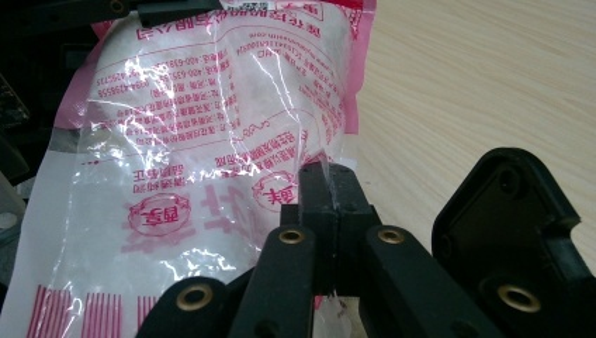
> Which one's nearer, the bare worktop @ 480,78 or the spot at 86,86? Reply in plain English.
Going with the spot at 86,86.
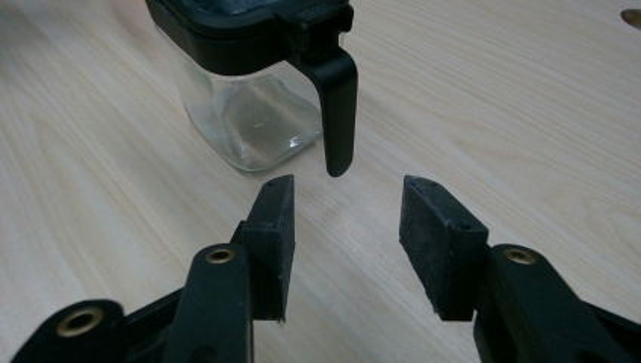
> Which one's nearer, the jar @ 250,120 or the spot at 345,221? Reply in plain English.
Going with the spot at 345,221.
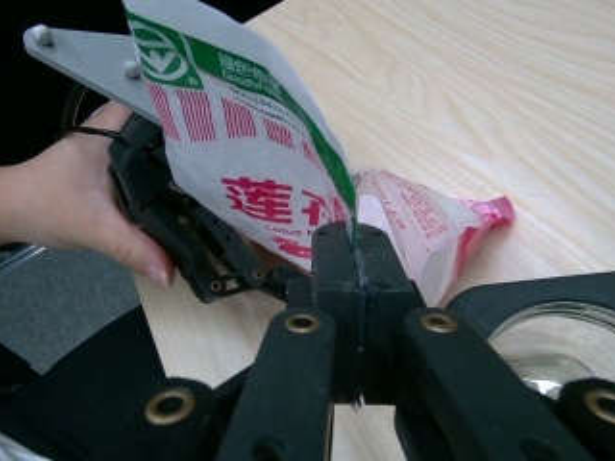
> Which one's nearer, the spot at 383,283 or the spot at 552,287? Reply in plain English.
Going with the spot at 383,283.
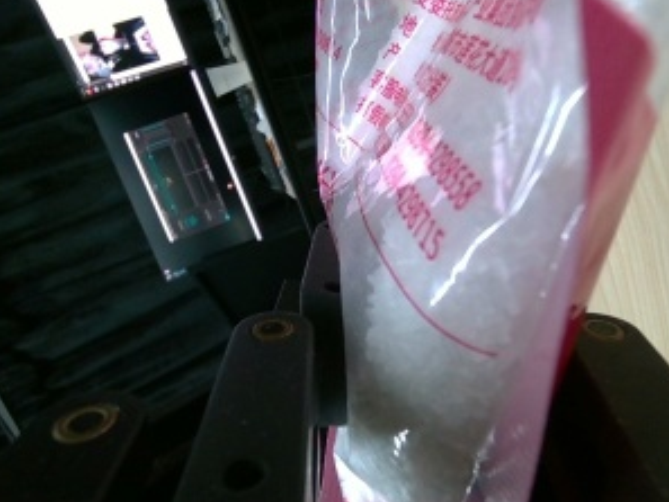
> Which one's nearer, the spot at 57,37 or the spot at 68,291? Reply in plain English.
Going with the spot at 57,37.
